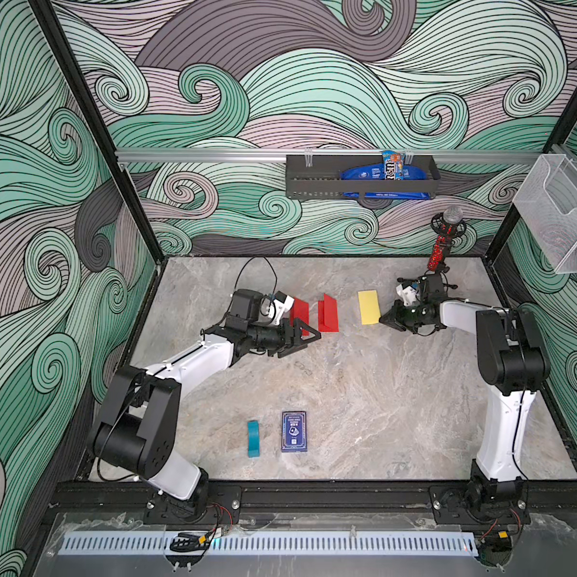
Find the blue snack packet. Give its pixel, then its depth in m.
(393, 166), 0.917 m
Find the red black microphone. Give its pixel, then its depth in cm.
(449, 224), 97.1 cm
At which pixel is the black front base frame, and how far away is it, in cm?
(112, 500), 76.7 cm
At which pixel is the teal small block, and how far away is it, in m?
(253, 427), 0.850 m
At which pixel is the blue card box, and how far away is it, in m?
(294, 424), 0.847 m
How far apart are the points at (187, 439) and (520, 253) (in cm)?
110.9
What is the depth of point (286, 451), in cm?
81.7
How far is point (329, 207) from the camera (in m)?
1.123
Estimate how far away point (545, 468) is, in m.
0.797
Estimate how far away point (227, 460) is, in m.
0.812
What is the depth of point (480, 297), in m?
1.131
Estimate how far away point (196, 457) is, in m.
0.812
